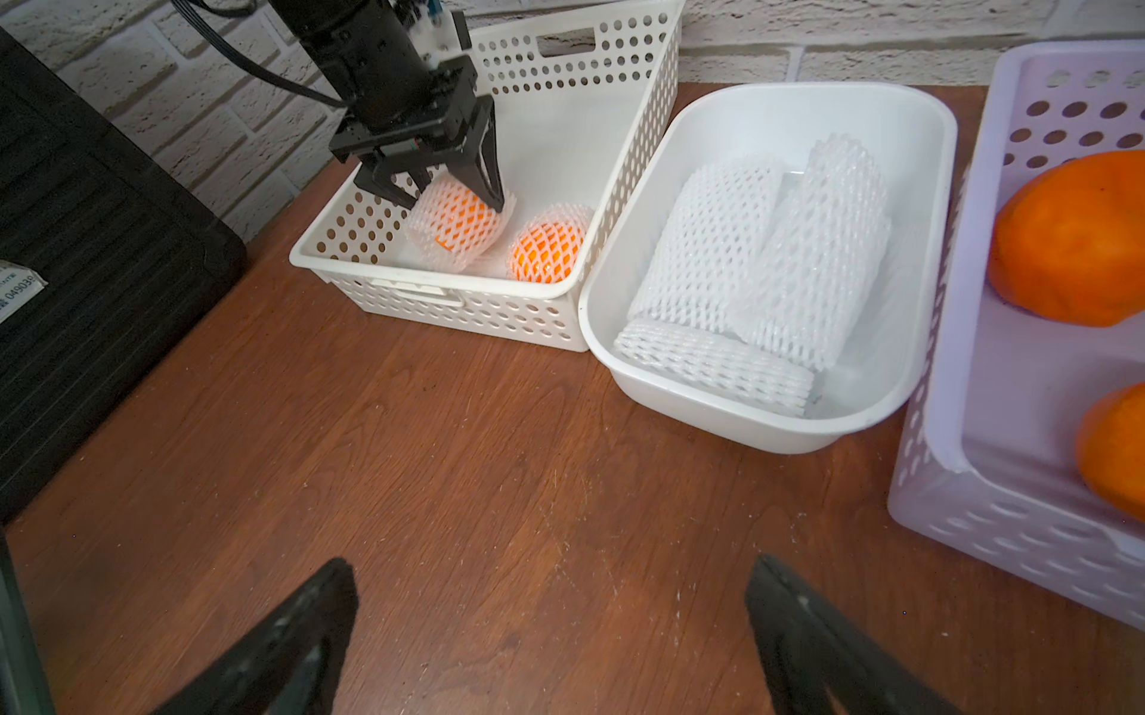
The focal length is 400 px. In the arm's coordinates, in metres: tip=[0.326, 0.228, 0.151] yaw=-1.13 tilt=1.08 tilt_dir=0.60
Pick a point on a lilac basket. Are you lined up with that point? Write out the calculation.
Lilac basket: pixel (987, 490)
Spot straight below the gripper: (632, 612)
Offset right in the picture ≈ 0.132 m
Offset up in the picture ≈ 0.029 m
Picture right, in the arm's axes = (cos(yaw), sin(yaw)) = (cos(-1.13), sin(-1.13)) = (0.427, -0.904)
Picture up, in the arm's axes = (-sin(yaw), cos(yaw)) = (0.904, 0.427)
Move = offset right × picture right + offset up × picture up = 0.132 × (0.427, -0.904) + 0.029 × (0.904, 0.427) = (0.083, -0.107) m
New position = tip + move = (0.326, 0.228) + (0.083, -0.107) = (0.409, 0.121) m
Length of the move = √(0.083² + (-0.107)²) = 0.135 m
Lined up (within 0.02 m)? 0.135 ≥ 0.02, so no
